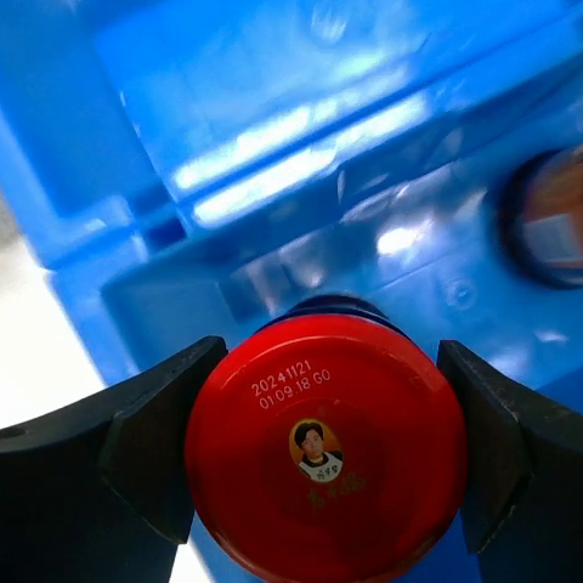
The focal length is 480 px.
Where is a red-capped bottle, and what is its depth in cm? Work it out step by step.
Pixel: (327, 440)
Endpoints: (228, 552), (426, 354)
Span in pixels = √((426 − 228)² + (552 − 354)²) = 280 px
True span ≈ 6.2 cm
Depth = focal length × true span ÷ span in pixels = 480 × 6.2 ÷ 280 = 10.6 cm
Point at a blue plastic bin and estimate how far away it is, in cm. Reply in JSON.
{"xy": [211, 164], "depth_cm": 13.1}
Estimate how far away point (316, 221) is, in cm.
21.2
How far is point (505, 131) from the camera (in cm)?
22.5
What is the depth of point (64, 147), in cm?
15.3
